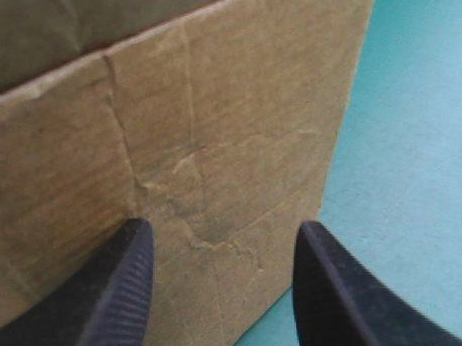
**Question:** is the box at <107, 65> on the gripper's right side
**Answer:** No.

